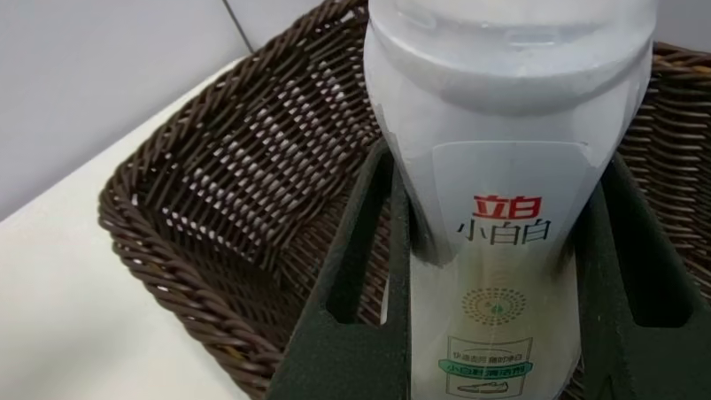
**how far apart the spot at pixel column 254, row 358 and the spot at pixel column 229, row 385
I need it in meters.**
I get 0.133m.

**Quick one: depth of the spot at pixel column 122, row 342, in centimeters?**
It's 36.0cm away.

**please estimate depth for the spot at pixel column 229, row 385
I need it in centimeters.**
About 31.4cm from the camera.

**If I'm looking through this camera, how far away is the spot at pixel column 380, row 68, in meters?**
I'd estimate 0.086m.

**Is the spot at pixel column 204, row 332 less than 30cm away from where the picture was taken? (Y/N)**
Y

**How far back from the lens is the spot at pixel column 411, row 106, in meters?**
Close to 0.083m.

